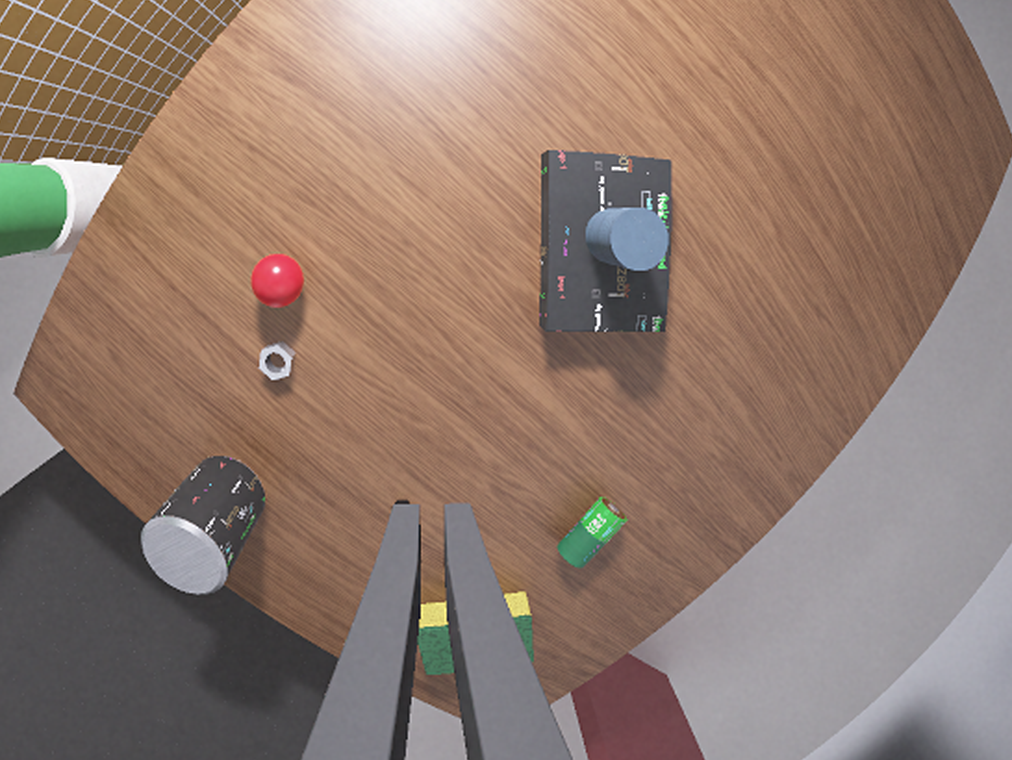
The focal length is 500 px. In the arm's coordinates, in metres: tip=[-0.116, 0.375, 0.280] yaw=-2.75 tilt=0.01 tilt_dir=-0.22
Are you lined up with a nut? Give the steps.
Nut: at (271, 367)
Spot straight below the gripper: (434, 307)
Gap right in the picture ≈ -0.130 m
Gap up in the picture ≈ -0.046 m
Picture right, in the arm's axes = (cos(yaw), sin(yaw)) = (cos(-2.75), sin(-2.75)) = (-0.924, -0.382)
Picture up, in the arm's axes = (-sin(yaw), cos(yaw)) = (0.382, -0.924)
Move = gap right × picture right + gap up × picture up = -0.130 × (-0.924, -0.382) + (-0.046) × (0.382, -0.924) = (0.103, 0.092) m
Goal = tip + move = (-0.116, 0.375) + (0.103, 0.092) = (-0.013, 0.467) m
Length of the move = √(0.103² + 0.092²) = 0.138 m
Lined up (within 0.02 m)? 0.138 ≥ 0.02, so no
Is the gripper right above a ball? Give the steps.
Ball: at (277, 280)
Spot straight below the gripper: (434, 307)
Gap right in the picture ≈ -0.110 m
Gap up in the picture ≈ 0.027 m
Picture right, in the arm's axes = (cos(yaw), sin(yaw)) = (cos(-2.75), sin(-2.75)) = (-0.924, -0.382)
Picture up, in the arm's axes = (-sin(yaw), cos(yaw)) = (0.382, -0.924)
Move = gap right × picture right + gap up × picture up = -0.110 × (-0.924, -0.382) + 0.027 × (0.382, -0.924) = (0.112, 0.017) m
Goal = tip + move = (-0.116, 0.375) + (0.112, 0.017) = (-0.004, 0.392) m
Length of the move = √(0.112² + 0.017²) = 0.113 m
Lined up (within 0.02 m)? 0.113 ≥ 0.02, so no
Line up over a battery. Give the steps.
Battery: at (592, 532)
Spot straight below the gripper: (434, 307)
Gap right in the picture ≈ 0.137 m
Gap up in the picture ≈ -0.190 m
Picture right, in the arm's axes = (cos(yaw), sin(yaw)) = (cos(-2.75), sin(-2.75)) = (-0.924, -0.382)
Picture up, in the arm's axes = (-sin(yaw), cos(yaw)) = (0.382, -0.924)
Move = gap right × picture right + gap up × picture up = 0.137 × (-0.924, -0.382) + (-0.190) × (0.382, -0.924) = (-0.199, 0.123) m
Goal = tip + move = (-0.116, 0.375) + (-0.199, 0.123) = (-0.315, 0.498) m
Length of the move = √((-0.199)² + 0.123²) = 0.234 m
Lined up before the move (within 0.02 m)? 0.234 ≥ 0.02, so no
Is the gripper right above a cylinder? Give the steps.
Cylinder: at (627, 238)
Spot straight below the gripper: (434, 307)
Gap right in the picture ≈ 0.119 m
Gap up in the picture ≈ 0.059 m
Picture right, in the arm's axes = (cos(yaw), sin(yaw)) = (cos(-2.75), sin(-2.75)) = (-0.924, -0.382)
Picture up, in the arm's axes = (-sin(yaw), cos(yaw)) = (0.382, -0.924)
Move = gap right × picture right + gap up × picture up = 0.119 × (-0.924, -0.382) + 0.059 × (0.382, -0.924) = (-0.087, -0.100) m
Goal = tip + move = (-0.116, 0.375) + (-0.087, -0.100) = (-0.203, 0.275) m
Length of the move = √((-0.087)² + (-0.100)²) = 0.133 m
Lined up (within 0.02 m)? 0.133 ≥ 0.02, so no
